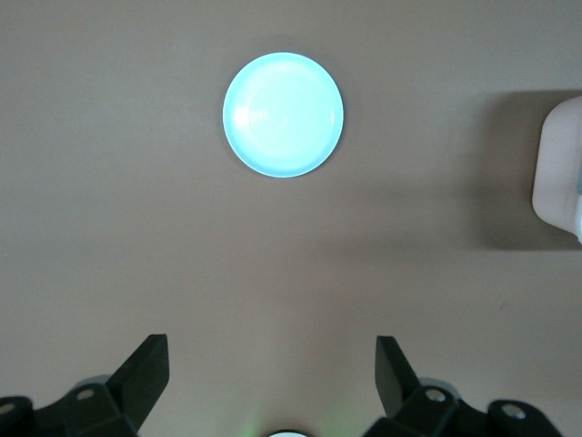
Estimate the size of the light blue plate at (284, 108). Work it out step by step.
Real size ≈ 18.6 cm
Edges: (283, 53), (283, 177)
Size in the image = 177 - 53 = 124 px
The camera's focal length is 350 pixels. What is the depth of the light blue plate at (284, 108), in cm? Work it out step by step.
Depth = focal length × real size / size in the image = 350 × 18.6 / 124 = 52.5 cm
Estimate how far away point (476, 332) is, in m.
0.630
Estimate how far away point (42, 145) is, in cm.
57.8
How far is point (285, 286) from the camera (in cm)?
62.0
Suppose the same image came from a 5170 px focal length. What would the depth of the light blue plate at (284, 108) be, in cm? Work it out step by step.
Depth = focal length × real size / size in the image = 5170 × 18.6 / 124 = 775.5 cm
